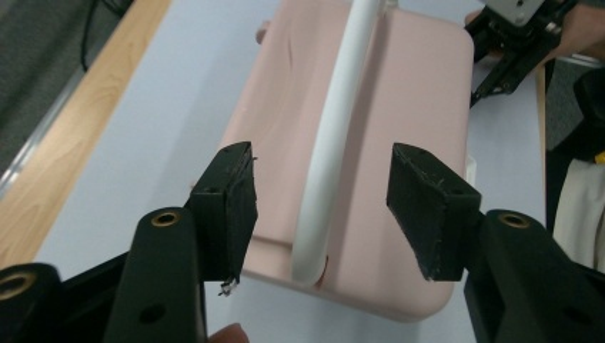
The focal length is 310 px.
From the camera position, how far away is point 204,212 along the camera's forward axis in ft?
0.255

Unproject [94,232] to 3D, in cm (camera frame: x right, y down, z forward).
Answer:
(-21.2, 6.2, 31.4)

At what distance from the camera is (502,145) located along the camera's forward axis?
367mm

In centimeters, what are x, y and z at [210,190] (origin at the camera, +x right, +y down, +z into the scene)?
(-2.3, 0.5, 7.9)

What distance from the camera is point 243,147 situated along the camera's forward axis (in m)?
0.102

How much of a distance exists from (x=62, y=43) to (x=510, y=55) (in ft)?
4.937

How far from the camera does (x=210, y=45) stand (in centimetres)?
40.6

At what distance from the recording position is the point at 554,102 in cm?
119.4

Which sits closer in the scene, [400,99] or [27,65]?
[400,99]

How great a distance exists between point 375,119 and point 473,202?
131 millimetres

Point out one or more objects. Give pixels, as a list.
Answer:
- handle [336, 143]

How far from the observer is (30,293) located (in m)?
0.056

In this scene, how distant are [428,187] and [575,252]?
479 mm

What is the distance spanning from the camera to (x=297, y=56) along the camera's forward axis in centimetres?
21.8

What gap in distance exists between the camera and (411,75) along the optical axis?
213mm

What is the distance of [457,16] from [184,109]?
39.7 centimetres

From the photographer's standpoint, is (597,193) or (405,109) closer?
(405,109)
